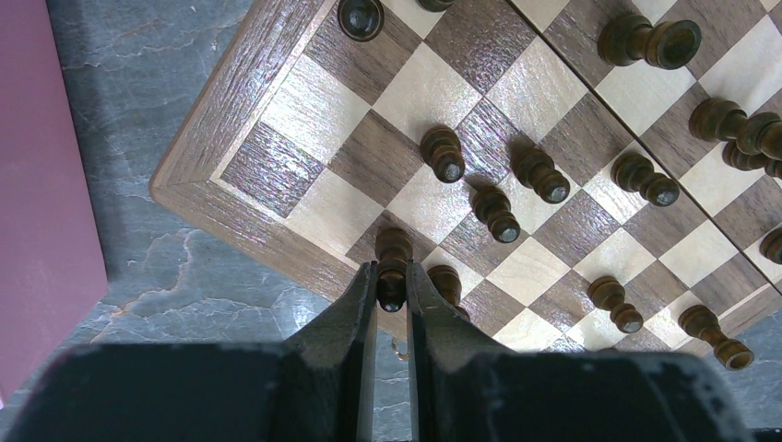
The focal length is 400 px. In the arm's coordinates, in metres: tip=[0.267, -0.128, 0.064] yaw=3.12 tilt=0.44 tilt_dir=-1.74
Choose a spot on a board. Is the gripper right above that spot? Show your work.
Board: pixel (294, 172)
Going straight down, the gripper lands at: (388, 238)
Gap right in the image ≈ -0.037 m
Gap up in the image ≈ 0.030 m
Image right, in the arm's axes = (cos(yaw), sin(yaw)) = (cos(3.12), sin(3.12)) = (-1.000, 0.022)
Image up, in the arm's axes = (-sin(yaw), cos(yaw)) = (-0.022, -1.000)
Move = gap right × image right + gap up × image up = -0.037 × (-1.000, 0.022) + 0.030 × (-0.022, -1.000) = (0.036, -0.031) m
Target = tip + move = (0.267, -0.128) + (0.036, -0.031) = (0.303, -0.159) m
Distance to move = √(0.036² + (-0.031)²) = 0.048 m
Lined up (within 0.02 m)? 0.048 ≥ 0.02, so no
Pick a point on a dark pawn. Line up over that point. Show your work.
Dark pawn: pixel (633, 175)
Going straight down, the gripper lands at: (388, 238)
Gap right in the image ≈ 0.098 m
Gap up in the image ≈ 0.030 m
Image right, in the arm's axes = (cos(yaw), sin(yaw)) = (cos(3.12), sin(3.12)) = (-1.000, 0.022)
Image up, in the arm's axes = (-sin(yaw), cos(yaw)) = (-0.022, -1.000)
Move = gap right × image right + gap up × image up = 0.098 × (-1.000, 0.022) + 0.030 × (-0.022, -1.000) = (-0.099, -0.028) m
Target = tip + move = (0.267, -0.128) + (-0.099, -0.028) = (0.168, -0.156) m
Distance to move = √((-0.099)² + (-0.028)²) = 0.103 m
Lined up to begin with (within 0.02 m)? 0.103 ≥ 0.02, so no
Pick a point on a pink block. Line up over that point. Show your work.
Pink block: pixel (53, 271)
Going straight down, the gripper lands at: (388, 238)
Gap right in the image ≈ -0.137 m
Gap up in the image ≈ -0.006 m
Image right, in the arm's axes = (cos(yaw), sin(yaw)) = (cos(3.12), sin(3.12)) = (-1.000, 0.022)
Image up, in the arm's axes = (-sin(yaw), cos(yaw)) = (-0.022, -1.000)
Move = gap right × image right + gap up × image up = -0.137 × (-1.000, 0.022) + (-0.006) × (-0.022, -1.000) = (0.137, 0.003) m
Target = tip + move = (0.267, -0.128) + (0.137, 0.003) = (0.404, -0.125) m
Distance to move = √(0.137² + 0.003²) = 0.137 m
Lined up to begin with (within 0.02 m)? 0.137 ≥ 0.02, so no
